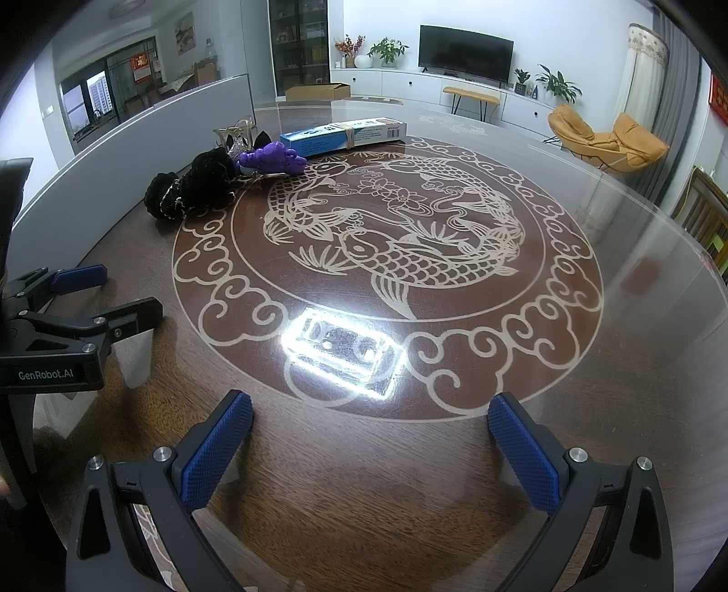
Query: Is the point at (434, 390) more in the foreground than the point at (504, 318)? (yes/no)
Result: Yes.
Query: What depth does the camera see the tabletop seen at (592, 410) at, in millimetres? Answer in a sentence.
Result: The distance between the camera and the tabletop seen at (592, 410) comes out to 107 millimetres.
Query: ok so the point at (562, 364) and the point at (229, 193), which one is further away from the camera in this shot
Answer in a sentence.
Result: From the camera's viewpoint, the farther of the point at (562, 364) and the point at (229, 193) is the point at (229, 193).
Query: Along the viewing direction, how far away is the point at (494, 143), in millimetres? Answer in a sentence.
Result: The point at (494, 143) appears at a camera distance of 318 millimetres.
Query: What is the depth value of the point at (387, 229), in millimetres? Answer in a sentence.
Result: The point at (387, 229) is at a depth of 185 millimetres.
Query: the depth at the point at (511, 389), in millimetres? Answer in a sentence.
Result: Looking through the camera, the point at (511, 389) is about 118 millimetres away.
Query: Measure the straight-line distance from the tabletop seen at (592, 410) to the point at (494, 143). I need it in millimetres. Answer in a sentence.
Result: The straight-line distance between the tabletop seen at (592, 410) and the point at (494, 143) is 366 millimetres.
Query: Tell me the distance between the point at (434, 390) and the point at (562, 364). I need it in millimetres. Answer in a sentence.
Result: A string stretched from the point at (434, 390) to the point at (562, 364) would measure 77 millimetres.
